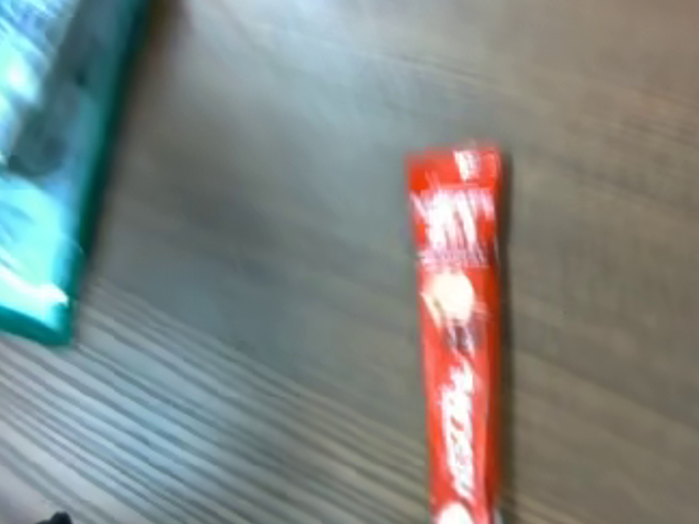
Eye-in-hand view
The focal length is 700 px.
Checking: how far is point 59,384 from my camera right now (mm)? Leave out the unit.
335
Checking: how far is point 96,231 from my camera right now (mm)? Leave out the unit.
320
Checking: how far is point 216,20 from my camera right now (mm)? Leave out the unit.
288
